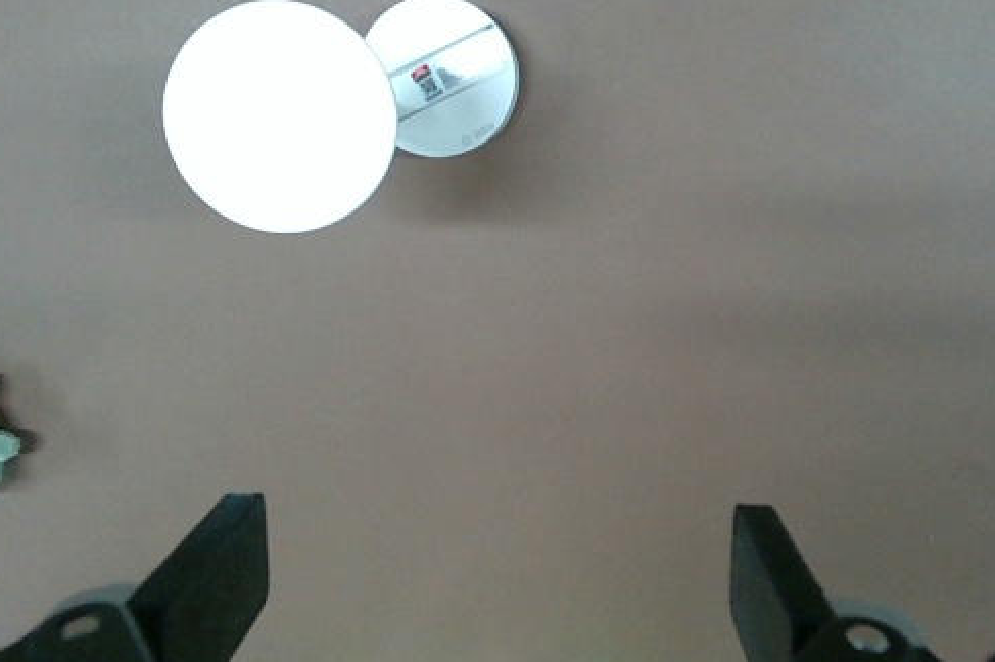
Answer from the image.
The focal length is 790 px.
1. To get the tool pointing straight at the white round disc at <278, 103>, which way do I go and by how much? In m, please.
left by 0.129 meters / up by 0.116 meters
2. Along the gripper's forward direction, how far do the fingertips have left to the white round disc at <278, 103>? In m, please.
0.250 meters
